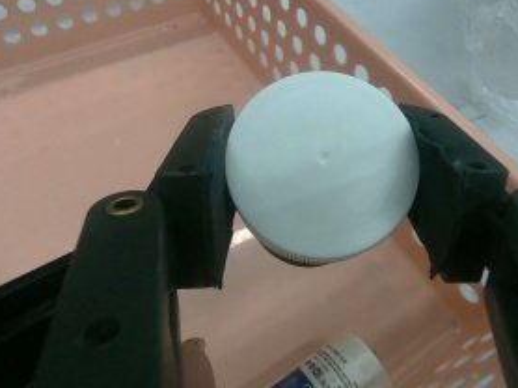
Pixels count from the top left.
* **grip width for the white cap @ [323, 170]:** 39 mm
